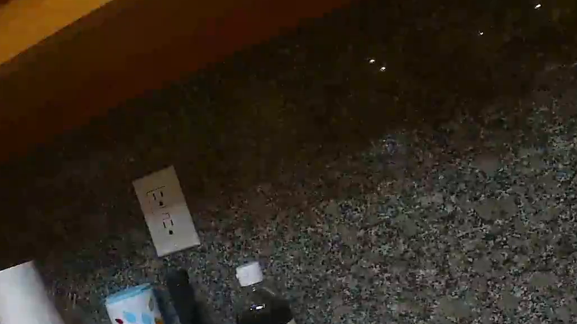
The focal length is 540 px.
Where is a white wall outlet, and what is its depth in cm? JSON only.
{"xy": [158, 190], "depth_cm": 73.3}
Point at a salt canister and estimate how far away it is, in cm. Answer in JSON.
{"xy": [133, 310], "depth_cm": 70.0}
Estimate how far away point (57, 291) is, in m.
0.83
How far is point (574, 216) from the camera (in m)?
0.57
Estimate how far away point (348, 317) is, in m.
0.67
